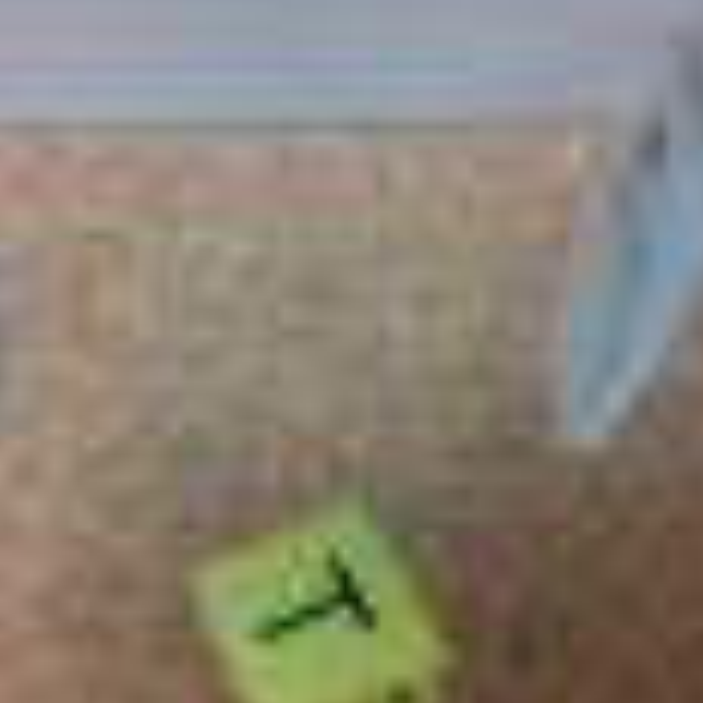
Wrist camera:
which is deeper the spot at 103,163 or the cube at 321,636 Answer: spot at 103,163
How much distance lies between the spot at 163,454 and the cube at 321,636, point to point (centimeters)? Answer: 7.0
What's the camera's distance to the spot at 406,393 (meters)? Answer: 0.282
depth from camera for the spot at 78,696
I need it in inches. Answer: 9.6
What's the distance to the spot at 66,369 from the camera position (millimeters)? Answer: 284
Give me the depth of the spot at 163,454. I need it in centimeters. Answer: 27.3
